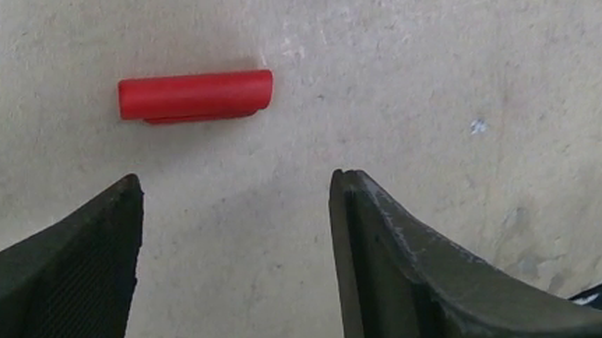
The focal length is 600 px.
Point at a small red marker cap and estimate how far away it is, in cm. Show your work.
Location: (201, 97)
Edges: (118, 103), (272, 92)
Span in the image = √((272 - 118)² + (103 - 92)²) = 154 px
Actual span ≈ 4.1 cm
Distance = focal length · actual span / span in the image = 600 · 4.1 / 154 = 16.0 cm
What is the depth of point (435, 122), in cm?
20.1
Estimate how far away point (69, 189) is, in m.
0.17
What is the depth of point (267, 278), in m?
0.20
